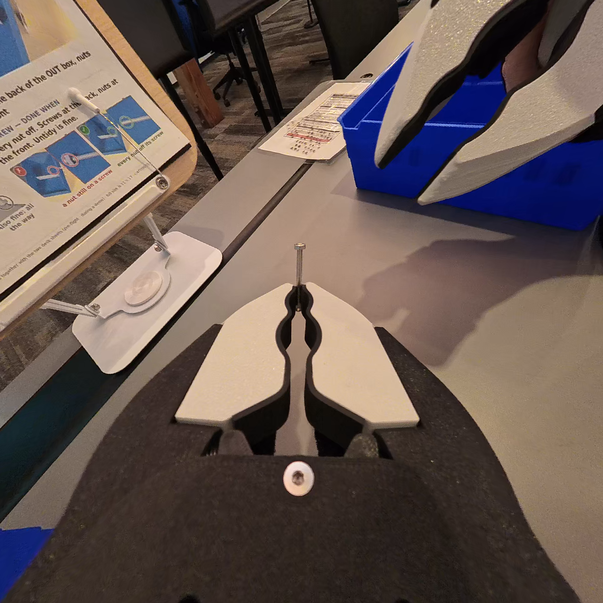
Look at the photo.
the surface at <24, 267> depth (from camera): 22.0 cm
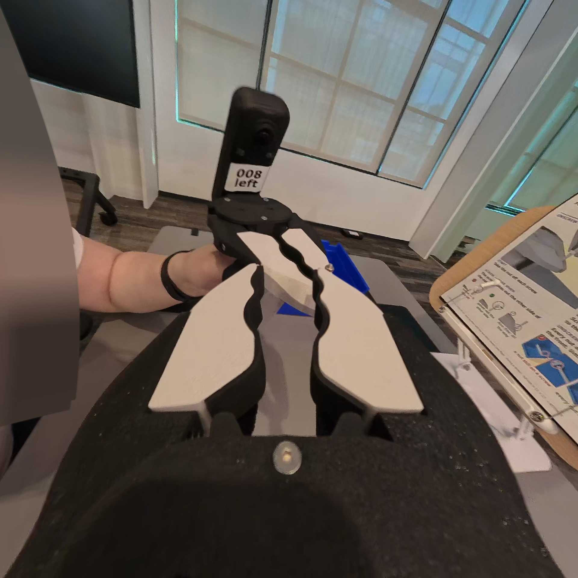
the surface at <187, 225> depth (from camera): 231.3 cm
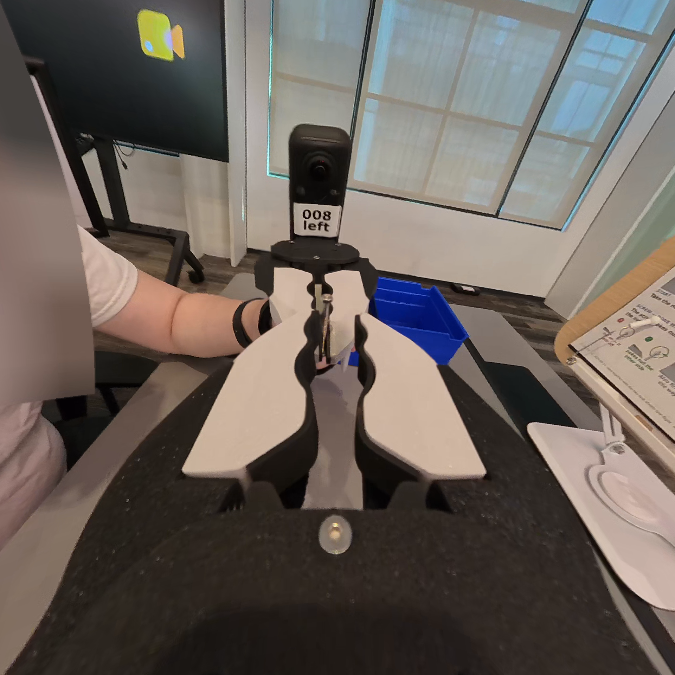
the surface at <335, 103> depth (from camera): 237.4 cm
